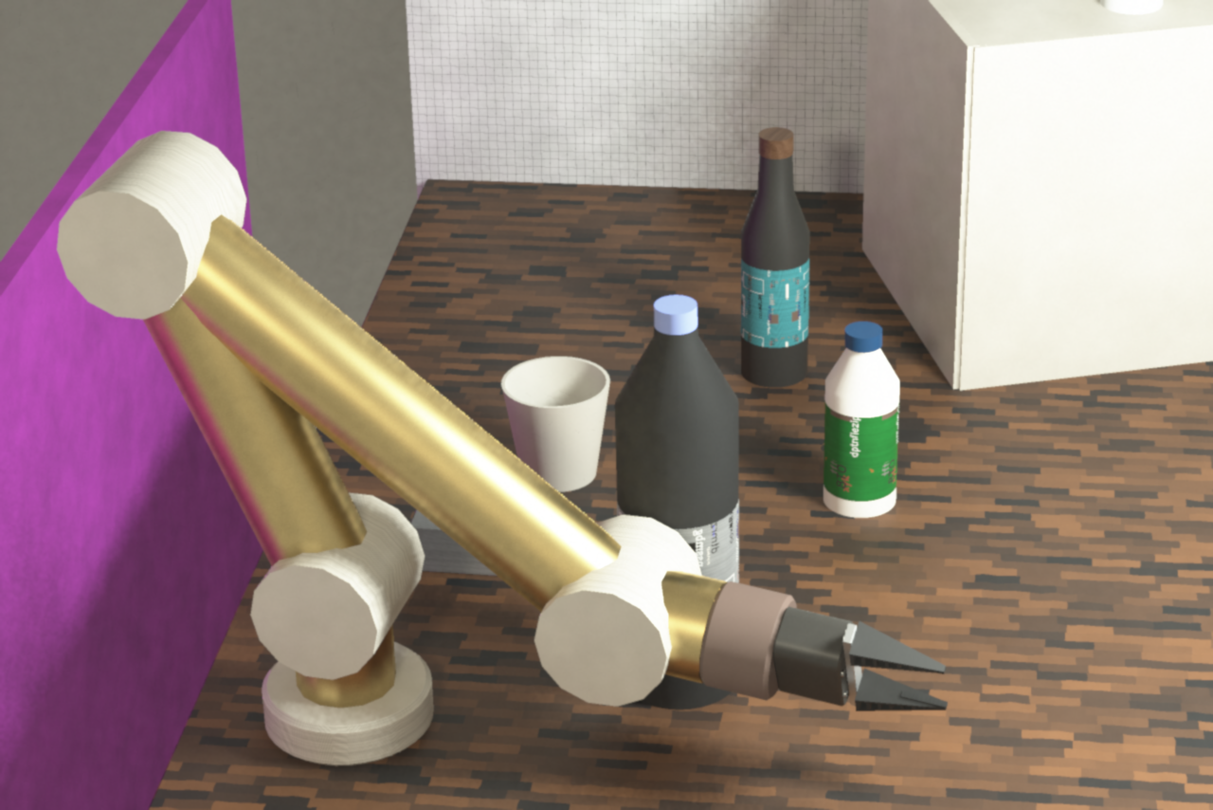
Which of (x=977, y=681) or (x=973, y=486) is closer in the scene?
(x=977, y=681)

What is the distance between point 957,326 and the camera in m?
2.467

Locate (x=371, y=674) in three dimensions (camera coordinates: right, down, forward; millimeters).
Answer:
(-168, 193, 2022)

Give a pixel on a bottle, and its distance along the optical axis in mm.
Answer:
(860, 427), 2268 mm

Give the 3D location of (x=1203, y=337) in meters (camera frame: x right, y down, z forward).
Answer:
(0.533, -0.060, 2.519)

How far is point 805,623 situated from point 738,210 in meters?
0.983

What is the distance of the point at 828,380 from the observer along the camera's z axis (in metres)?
2.277

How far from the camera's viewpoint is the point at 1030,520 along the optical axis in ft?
7.542

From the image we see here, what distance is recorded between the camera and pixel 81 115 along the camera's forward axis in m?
4.710

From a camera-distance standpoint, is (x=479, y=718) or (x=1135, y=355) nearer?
(x=479, y=718)

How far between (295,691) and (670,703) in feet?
0.900

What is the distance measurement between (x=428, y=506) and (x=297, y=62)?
3.065 metres

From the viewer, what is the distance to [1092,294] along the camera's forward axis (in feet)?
8.119

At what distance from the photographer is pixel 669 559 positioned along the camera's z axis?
1972 mm

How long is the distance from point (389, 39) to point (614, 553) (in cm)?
314.4

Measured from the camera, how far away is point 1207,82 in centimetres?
239.8

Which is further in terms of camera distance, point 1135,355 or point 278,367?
point 1135,355

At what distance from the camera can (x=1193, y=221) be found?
2.460 meters
